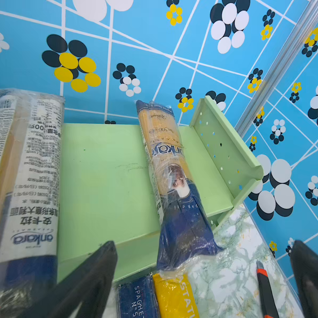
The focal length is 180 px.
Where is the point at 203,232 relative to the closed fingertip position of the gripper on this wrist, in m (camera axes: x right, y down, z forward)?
(0.029, 0.033, 0.106)

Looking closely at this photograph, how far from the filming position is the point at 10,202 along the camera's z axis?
0.653 feet

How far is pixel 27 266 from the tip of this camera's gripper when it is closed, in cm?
15.0

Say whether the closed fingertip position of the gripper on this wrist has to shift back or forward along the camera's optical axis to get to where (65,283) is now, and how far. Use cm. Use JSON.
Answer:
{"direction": "back", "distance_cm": 1.7}

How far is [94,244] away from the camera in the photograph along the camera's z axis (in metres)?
0.220

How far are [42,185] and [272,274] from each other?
2.031 ft

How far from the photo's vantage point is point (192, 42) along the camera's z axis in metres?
0.440

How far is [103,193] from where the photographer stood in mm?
260

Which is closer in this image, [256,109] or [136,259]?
[136,259]

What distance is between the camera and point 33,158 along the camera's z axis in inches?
9.17

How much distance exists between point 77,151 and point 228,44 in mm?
449

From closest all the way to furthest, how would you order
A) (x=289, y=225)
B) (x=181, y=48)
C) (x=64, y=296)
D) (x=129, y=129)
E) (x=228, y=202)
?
(x=64, y=296), (x=228, y=202), (x=129, y=129), (x=181, y=48), (x=289, y=225)

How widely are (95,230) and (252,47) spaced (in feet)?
1.859

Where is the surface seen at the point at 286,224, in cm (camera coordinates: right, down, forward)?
(42.9, 20.9, 52.8)

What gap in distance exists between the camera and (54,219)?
21.0cm

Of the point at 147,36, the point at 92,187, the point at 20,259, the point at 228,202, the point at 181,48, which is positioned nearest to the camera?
the point at 20,259

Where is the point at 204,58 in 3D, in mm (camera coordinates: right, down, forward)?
(129, -266, 473)

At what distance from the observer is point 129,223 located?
0.240m

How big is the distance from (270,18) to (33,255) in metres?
0.635

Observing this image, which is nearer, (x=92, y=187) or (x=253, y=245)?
(x=92, y=187)

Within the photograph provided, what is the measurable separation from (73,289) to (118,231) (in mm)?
159

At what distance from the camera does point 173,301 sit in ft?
1.327

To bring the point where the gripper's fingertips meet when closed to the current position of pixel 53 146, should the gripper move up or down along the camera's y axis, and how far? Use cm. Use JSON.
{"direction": "up", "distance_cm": 6.1}

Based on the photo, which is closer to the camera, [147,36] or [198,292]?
[147,36]

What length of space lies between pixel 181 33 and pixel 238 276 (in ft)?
2.057

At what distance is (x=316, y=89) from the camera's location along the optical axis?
417 mm

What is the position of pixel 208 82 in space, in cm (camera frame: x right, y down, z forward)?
(15.8, -22.6, 53.0)
